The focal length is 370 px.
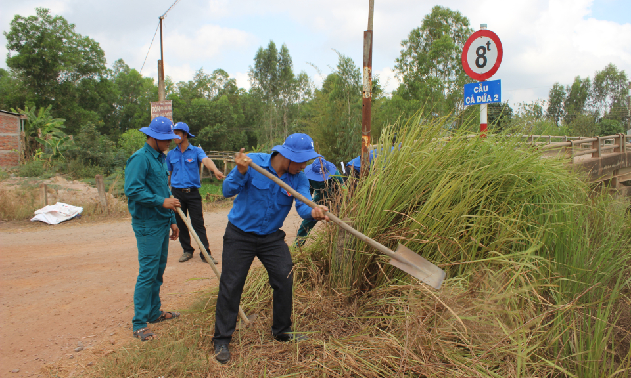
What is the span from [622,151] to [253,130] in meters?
45.1

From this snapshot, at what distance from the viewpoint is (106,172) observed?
797 inches

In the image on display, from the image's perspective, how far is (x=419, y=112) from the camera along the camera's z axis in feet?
11.2

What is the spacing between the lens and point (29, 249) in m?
5.91

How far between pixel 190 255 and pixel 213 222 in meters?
3.64

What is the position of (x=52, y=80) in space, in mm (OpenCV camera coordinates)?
(-24737, -10222, 34719)

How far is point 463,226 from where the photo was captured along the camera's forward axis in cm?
277

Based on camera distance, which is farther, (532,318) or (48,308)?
(48,308)

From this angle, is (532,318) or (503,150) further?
(503,150)

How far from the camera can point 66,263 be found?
5.19 meters

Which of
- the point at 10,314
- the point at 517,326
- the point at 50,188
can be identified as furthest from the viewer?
the point at 50,188

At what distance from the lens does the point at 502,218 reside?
2768 millimetres

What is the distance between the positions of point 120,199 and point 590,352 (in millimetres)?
11122

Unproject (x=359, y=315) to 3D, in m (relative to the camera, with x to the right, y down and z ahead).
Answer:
(0.34, 0.97, 2.83)

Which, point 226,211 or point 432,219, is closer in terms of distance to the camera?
point 432,219

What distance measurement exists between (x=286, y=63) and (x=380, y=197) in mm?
45238

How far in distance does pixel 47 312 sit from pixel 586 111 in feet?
223

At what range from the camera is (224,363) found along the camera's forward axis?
2588 mm

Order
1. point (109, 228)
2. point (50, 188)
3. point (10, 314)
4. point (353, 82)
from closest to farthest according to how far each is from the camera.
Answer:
point (10, 314)
point (109, 228)
point (50, 188)
point (353, 82)

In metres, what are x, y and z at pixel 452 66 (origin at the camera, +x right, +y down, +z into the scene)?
(6.61, -5.92, 17.83)

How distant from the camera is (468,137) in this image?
327cm

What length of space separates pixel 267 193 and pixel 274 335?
1.11 m

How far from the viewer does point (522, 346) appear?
216 cm
